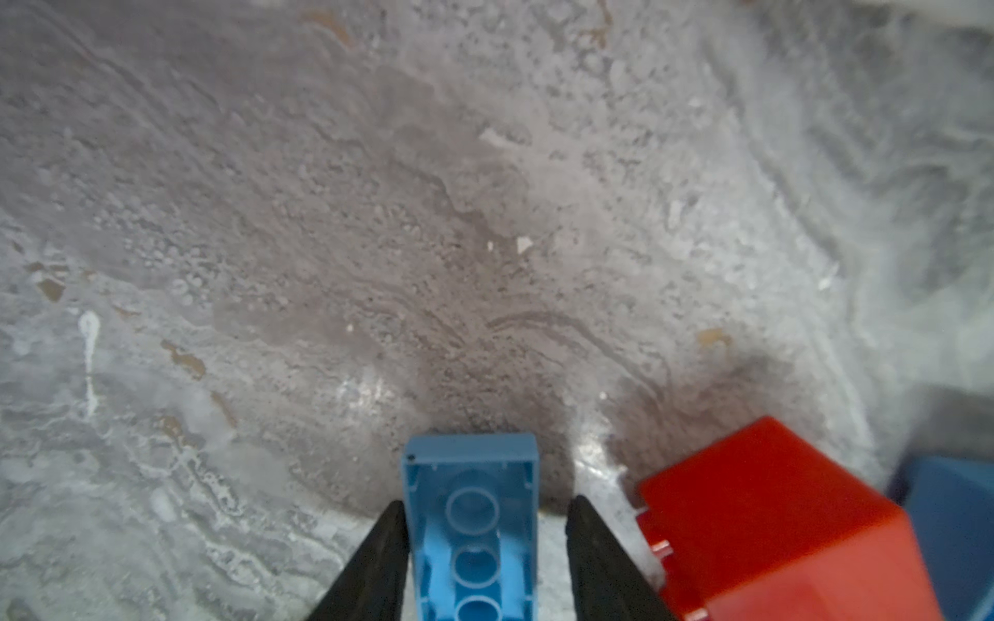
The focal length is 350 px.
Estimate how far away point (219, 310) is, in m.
0.082
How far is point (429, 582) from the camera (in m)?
0.088
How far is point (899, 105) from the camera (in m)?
0.071
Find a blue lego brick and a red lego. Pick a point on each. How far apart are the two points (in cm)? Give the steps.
Blue lego brick: at (471, 477), depth ≈ 8.2 cm
Red lego: at (774, 540), depth ≈ 7.1 cm
Offset across the image ≈ 6.3 cm
Depth offset = 8.2 - 7.1 = 1.1 cm
Straight-line distance = √(offset across the image² + depth offset²) = √(6.3² + 1.1²) = 6.4 cm
